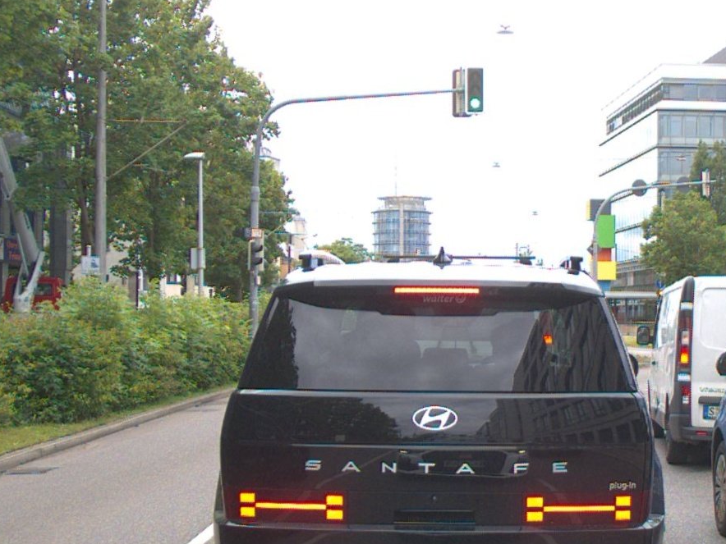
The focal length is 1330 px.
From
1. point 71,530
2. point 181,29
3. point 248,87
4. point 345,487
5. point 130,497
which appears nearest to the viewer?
point 345,487

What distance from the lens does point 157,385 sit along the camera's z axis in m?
21.2

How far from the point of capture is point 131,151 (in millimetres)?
42985

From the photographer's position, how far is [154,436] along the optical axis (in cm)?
1792

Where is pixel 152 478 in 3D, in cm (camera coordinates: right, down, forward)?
(-203, 191, 1306)

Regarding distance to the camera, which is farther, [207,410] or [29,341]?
[207,410]

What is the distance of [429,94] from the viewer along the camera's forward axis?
28381 millimetres

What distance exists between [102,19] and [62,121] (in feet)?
20.6

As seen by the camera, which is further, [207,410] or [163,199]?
[163,199]

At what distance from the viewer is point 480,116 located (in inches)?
1096

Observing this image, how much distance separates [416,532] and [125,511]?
6495 mm

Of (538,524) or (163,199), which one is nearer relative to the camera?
(538,524)

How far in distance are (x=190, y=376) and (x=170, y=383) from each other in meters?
1.76

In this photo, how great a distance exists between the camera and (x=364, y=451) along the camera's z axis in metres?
4.92

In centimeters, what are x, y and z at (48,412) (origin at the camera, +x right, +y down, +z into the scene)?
(-403, 172, 1747)

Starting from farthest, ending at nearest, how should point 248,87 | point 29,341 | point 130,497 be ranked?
1. point 248,87
2. point 29,341
3. point 130,497

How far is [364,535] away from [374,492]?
0.50 feet

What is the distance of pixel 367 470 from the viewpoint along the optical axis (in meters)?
4.77

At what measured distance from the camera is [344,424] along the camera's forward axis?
485 centimetres

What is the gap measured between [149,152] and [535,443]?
129ft

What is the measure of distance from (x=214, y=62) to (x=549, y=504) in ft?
152

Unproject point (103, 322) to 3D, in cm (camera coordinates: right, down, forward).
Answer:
(-372, 69, 1959)

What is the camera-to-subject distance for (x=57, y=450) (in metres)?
16.0
